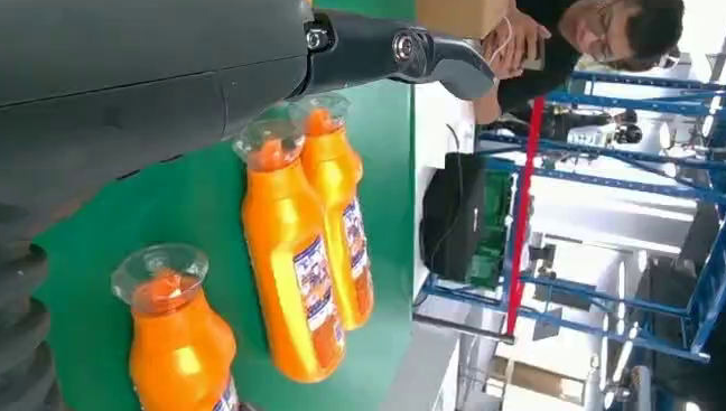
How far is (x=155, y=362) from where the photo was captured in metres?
0.321

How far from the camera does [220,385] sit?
0.344m

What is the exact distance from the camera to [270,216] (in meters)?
0.425

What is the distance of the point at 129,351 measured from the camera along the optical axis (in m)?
0.357

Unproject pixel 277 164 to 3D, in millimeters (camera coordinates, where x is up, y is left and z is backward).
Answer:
(36, 74, -416)

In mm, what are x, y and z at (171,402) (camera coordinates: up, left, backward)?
(-133, 129, -324)

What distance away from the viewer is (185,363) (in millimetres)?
326

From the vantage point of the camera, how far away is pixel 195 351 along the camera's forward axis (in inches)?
13.02

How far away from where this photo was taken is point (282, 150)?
1.367 feet

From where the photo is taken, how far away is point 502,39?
1097 mm

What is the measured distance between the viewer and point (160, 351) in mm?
321
